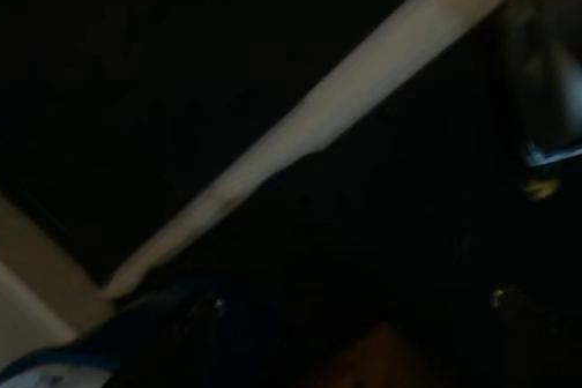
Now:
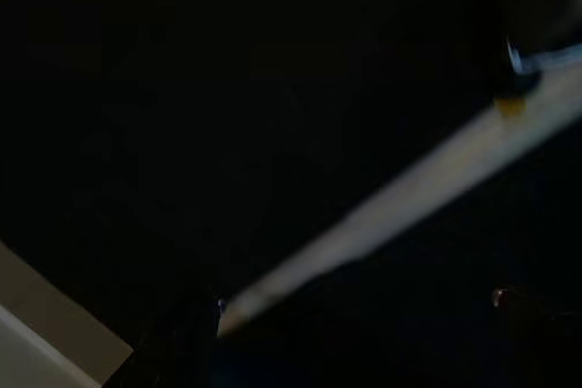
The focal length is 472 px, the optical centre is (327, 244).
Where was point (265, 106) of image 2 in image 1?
out of view
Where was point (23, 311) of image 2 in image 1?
out of view
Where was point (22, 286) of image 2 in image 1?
out of view
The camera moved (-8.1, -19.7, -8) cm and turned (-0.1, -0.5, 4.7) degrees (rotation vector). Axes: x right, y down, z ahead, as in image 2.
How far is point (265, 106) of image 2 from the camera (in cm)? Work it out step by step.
Match in image 1: out of view, so can't triangulate
Estimated depth ~ 54.3 cm
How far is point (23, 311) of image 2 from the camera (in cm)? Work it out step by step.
Match in image 1: out of view, so can't triangulate
Estimated depth ~ 74.6 cm
